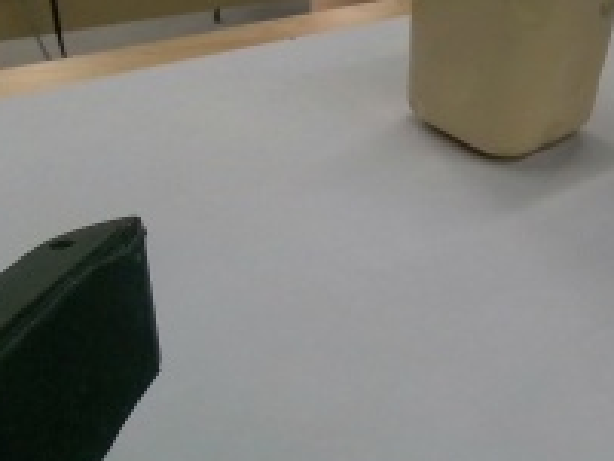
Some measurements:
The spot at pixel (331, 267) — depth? approx. 26.7 cm
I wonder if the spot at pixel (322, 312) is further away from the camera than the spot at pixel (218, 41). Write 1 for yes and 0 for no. 0
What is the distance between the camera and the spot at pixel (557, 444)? approx. 19.2 cm
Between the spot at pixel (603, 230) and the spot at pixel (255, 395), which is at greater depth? the spot at pixel (603, 230)
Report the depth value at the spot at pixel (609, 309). approx. 23.8 cm
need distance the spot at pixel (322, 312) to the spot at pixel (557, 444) approx. 9.4 cm
